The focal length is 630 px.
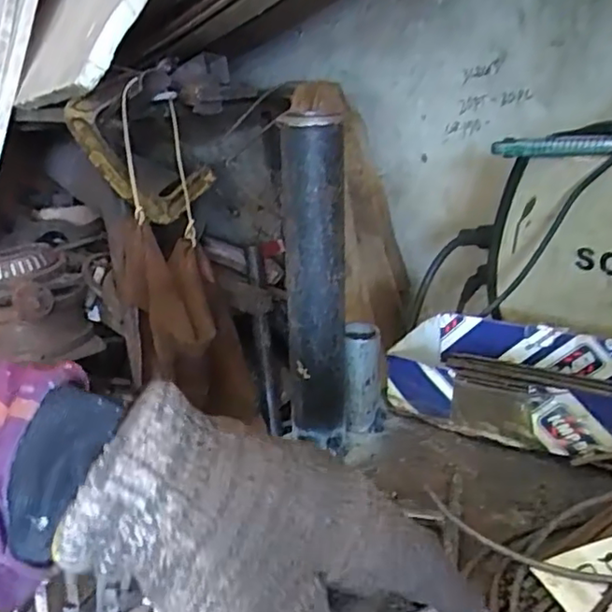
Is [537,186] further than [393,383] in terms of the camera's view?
Yes

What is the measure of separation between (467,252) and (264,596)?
0.97m

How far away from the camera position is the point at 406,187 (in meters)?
1.18

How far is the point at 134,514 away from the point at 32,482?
0.04 metres

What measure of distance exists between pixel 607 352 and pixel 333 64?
84.8cm

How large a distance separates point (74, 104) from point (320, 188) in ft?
2.07

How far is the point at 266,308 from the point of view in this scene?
1.20 meters

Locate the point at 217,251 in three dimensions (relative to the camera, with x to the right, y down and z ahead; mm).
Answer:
(-212, -129, 1489)

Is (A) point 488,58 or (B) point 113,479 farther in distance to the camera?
(A) point 488,58

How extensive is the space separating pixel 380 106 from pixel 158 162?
1.922ft

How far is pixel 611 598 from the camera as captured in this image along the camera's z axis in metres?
0.37

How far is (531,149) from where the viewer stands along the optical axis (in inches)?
27.01

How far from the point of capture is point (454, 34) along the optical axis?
3.381 ft

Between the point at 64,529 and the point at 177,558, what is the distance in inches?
1.47

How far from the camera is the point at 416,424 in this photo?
2.008 feet

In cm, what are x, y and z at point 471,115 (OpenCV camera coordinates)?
(27.7, -32.0, 104.6)

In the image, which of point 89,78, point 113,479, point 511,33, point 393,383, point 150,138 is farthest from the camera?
point 150,138

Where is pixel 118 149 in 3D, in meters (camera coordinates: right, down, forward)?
(-0.318, -0.264, 1.052)

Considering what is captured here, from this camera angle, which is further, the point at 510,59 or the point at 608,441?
the point at 510,59

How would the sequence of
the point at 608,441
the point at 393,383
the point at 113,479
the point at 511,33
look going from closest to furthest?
the point at 113,479 → the point at 608,441 → the point at 393,383 → the point at 511,33

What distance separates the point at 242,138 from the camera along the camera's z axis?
138.7 cm

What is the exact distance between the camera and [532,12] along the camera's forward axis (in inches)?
38.27

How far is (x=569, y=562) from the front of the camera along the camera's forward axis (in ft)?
1.28
